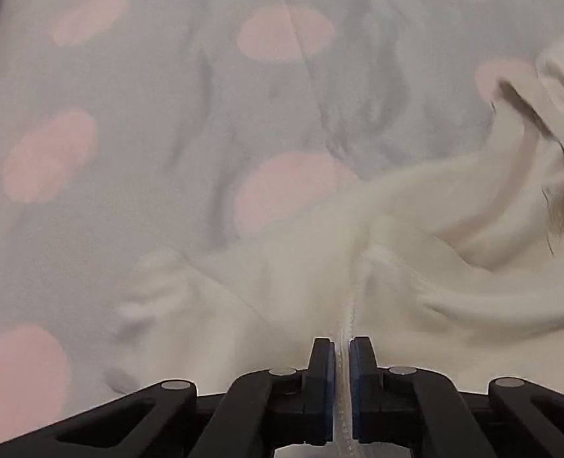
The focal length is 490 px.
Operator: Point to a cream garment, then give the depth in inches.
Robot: (527, 255), 9 inches
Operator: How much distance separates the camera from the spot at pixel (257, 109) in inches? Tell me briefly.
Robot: 12 inches from the camera.
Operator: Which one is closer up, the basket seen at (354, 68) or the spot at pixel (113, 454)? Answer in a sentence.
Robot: I can't find the basket in this picture.
